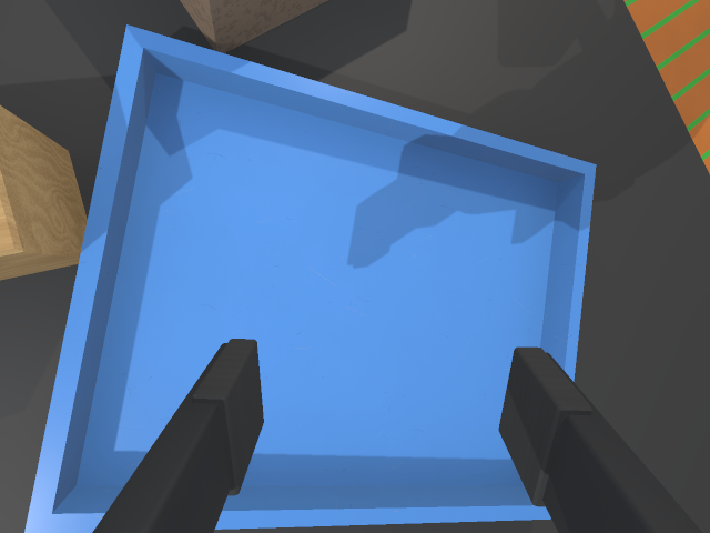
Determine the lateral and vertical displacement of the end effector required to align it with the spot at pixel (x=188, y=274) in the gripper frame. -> Left 0.072 meters; up 0.006 meters.
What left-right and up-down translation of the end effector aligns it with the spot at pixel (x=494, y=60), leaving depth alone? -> Right 0.061 meters; up 0.092 meters.
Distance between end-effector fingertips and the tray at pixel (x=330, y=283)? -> Roughly 0.072 meters.
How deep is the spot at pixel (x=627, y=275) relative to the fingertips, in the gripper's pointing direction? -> Roughly 0.120 meters.
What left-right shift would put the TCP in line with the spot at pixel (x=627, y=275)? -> Right 0.143 meters.
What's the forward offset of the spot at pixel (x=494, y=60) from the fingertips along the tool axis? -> Roughly 0.136 meters.
